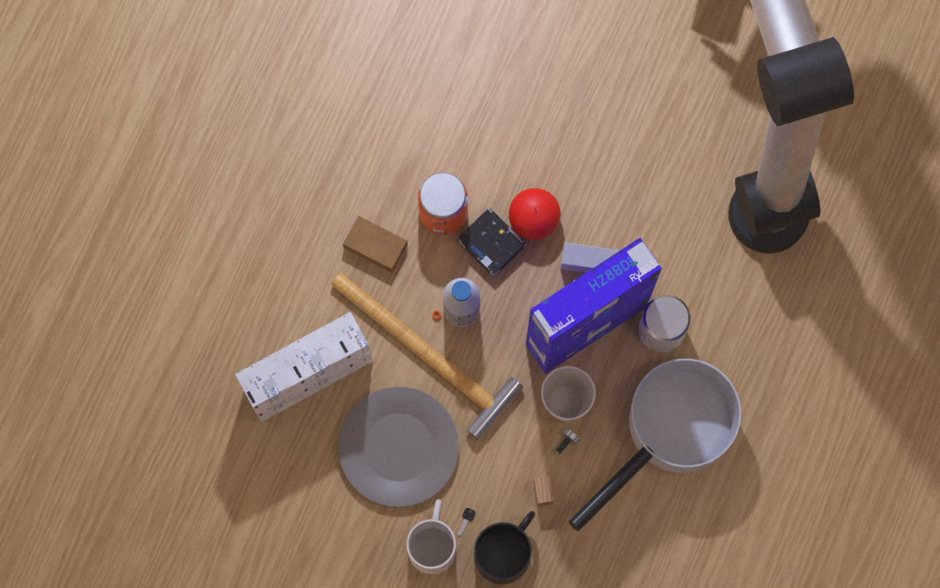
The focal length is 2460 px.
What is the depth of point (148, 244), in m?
3.95
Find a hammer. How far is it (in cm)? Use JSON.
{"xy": [435, 359], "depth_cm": 388.7}
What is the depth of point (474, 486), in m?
3.87
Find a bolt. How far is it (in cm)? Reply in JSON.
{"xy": [567, 440], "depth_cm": 387.0}
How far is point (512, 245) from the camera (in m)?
3.92
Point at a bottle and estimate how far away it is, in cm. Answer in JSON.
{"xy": [461, 302], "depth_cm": 378.7}
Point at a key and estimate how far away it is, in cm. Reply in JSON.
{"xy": [467, 518], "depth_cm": 386.2}
